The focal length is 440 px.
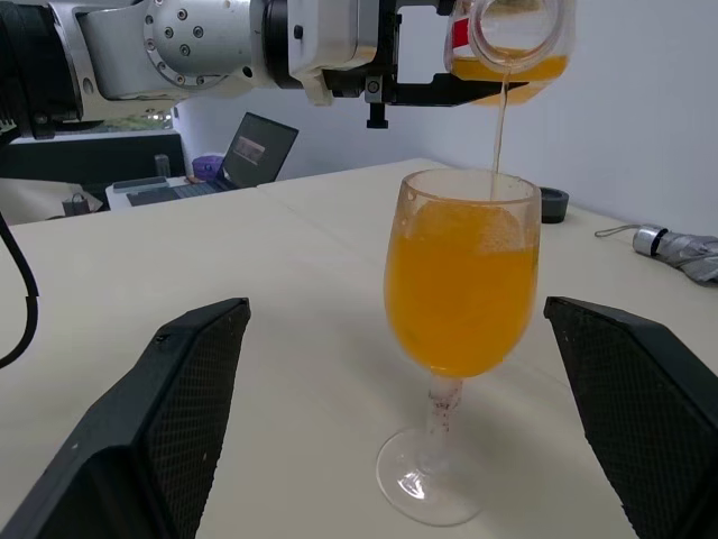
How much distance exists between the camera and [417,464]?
265 mm

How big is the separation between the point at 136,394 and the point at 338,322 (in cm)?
33.8

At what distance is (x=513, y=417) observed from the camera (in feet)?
0.98

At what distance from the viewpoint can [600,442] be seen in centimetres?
8.1

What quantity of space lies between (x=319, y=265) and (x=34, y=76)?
1.038ft

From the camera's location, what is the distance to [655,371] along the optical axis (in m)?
0.07

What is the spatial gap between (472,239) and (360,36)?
98 millimetres

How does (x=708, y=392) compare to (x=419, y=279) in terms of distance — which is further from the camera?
(x=419, y=279)

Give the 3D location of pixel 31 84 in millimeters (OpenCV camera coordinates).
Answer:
(-175, -101, 237)

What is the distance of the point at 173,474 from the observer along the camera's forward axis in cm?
6.4

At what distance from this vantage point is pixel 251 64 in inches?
9.79

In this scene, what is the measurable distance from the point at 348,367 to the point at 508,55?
239 mm

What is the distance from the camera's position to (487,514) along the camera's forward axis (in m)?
0.24

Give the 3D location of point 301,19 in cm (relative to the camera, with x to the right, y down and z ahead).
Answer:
(-2.3, -10.8, 18.9)

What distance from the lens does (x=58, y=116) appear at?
0.25 m

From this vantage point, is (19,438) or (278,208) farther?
(278,208)

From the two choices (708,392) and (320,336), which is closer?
(708,392)

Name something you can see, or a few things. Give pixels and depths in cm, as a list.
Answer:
- drink [459, 297]: 18.5 cm
